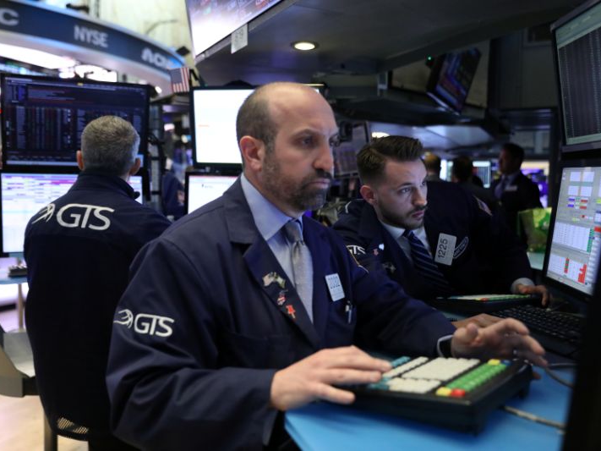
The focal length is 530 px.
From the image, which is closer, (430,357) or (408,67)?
(430,357)

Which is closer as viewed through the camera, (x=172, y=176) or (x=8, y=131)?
(x=8, y=131)

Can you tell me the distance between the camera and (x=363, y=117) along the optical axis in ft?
19.2

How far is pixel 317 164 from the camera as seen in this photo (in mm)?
1262

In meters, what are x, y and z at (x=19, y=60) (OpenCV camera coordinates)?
(-5.07, -2.98, 9.57)

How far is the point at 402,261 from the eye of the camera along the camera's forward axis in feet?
6.50

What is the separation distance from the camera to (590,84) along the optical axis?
1.63 metres

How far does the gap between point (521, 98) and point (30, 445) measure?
5707 millimetres

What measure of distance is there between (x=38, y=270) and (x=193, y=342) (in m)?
1.01

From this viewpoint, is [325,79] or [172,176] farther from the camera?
[172,176]

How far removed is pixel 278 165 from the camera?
1.26m

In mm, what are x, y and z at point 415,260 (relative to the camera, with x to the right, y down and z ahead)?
(444, 134, 2041)

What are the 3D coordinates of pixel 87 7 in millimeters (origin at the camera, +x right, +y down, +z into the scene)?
(-3540, -3625, 8803)

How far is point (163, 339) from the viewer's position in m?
1.00

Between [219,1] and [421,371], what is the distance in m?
2.29

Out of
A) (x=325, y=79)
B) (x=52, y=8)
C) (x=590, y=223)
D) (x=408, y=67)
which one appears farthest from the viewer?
(x=52, y=8)

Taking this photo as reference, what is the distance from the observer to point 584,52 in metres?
1.60

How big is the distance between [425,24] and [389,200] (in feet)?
2.82

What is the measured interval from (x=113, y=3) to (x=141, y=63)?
8.00ft

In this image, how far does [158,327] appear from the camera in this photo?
1.01m

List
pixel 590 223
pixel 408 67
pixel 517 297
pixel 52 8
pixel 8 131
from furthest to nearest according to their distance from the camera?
1. pixel 52 8
2. pixel 408 67
3. pixel 8 131
4. pixel 517 297
5. pixel 590 223

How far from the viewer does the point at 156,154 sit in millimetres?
3674

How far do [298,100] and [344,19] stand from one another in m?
1.12
